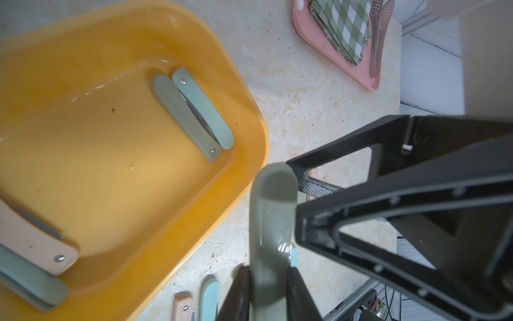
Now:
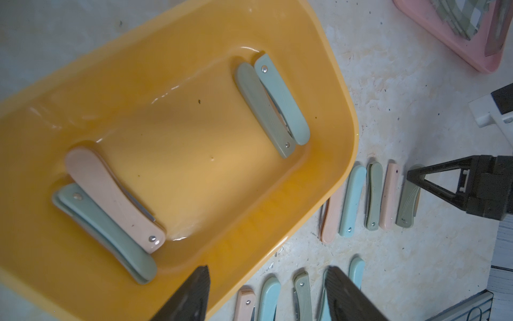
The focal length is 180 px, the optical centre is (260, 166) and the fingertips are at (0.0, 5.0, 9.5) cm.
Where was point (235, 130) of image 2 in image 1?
[158, 138]
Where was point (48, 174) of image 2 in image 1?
out of view
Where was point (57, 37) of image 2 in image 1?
out of view
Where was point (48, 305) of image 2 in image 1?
out of view
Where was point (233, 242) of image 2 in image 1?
[160, 248]
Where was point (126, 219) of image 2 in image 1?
[21, 240]
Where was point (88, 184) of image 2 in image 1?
out of view
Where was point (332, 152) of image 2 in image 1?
[252, 153]
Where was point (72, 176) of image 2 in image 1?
out of view
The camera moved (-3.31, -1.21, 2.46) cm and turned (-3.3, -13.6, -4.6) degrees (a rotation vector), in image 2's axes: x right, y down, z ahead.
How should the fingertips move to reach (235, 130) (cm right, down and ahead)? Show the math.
Match in image 1: (158, 138)
Lens distortion: small
Without the rotation = (158, 138) rotated by (3.3, 13.6, 4.6) degrees = (210, 125)
Parallax in x = 210 − 235 = -25 px
Pixels from centre = 210 − 260 = -50 px
Depth = (focal length × move right − pixels from centre × move ahead) / parallax = (180 × (-3.31) − (-50) × 2.46) / (-25) = (-595.8 − (-123)) / (-25) = -472.8 / (-25) = 18.9 cm
Right of the camera ≈ -2.6 cm
Down from the camera ≈ -3.5 cm
From the fingertips = (right, down, depth) − fingertips = (-2.6, -3.5, 18.9) − (0.0, 5.0, 9.5) = (-2.6, -8.5, 9.4) cm
If I closed now, would that point be between the fingertips? no
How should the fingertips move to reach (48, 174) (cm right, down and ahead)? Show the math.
Match in image 1: out of view, so can't triangulate
Depth by eye ≈ 12.7 cm
Right of the camera ≈ -15.1 cm
Down from the camera ≈ 0.5 cm
From the fingertips = (right, down, depth) − fingertips = (-15.1, 0.5, 12.7) − (0.0, 5.0, 9.5) = (-15.1, -4.5, 3.2) cm
If I closed now, would that point be between the fingertips? no
